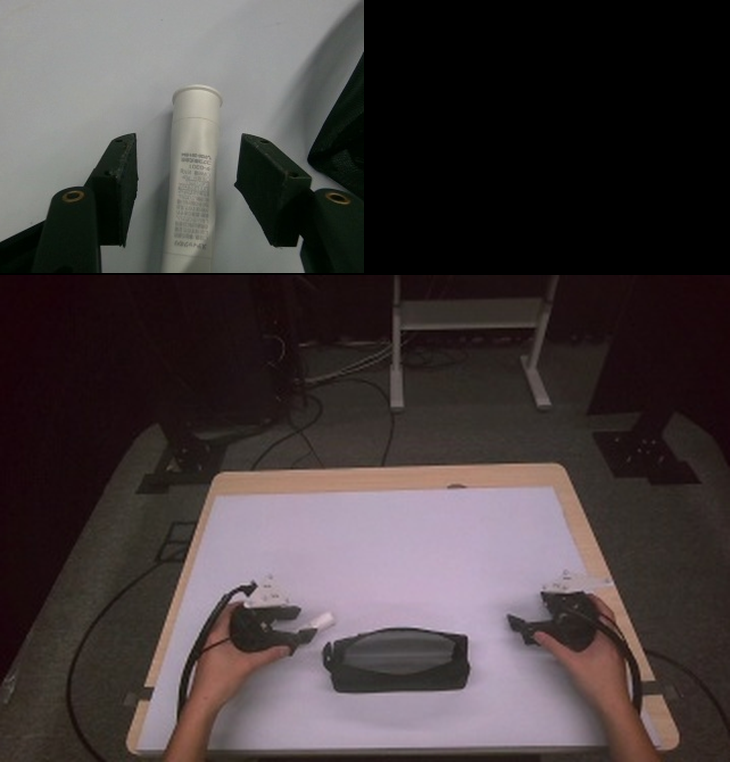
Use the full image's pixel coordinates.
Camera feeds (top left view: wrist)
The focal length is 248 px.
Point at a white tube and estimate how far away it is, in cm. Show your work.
Pixel: (193, 183)
Edges: (169, 177), (213, 180)
Apparent size = sqrt((213 - 169)**2 + (180 - 177)**2) = 44 px
Physical size ~ 1.9 cm
Depth = focal length * physical size / apparent size = 248 * 1.9 / 44 = 10.7 cm
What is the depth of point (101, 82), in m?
0.157
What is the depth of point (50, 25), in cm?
18.1
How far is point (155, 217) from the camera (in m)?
0.120
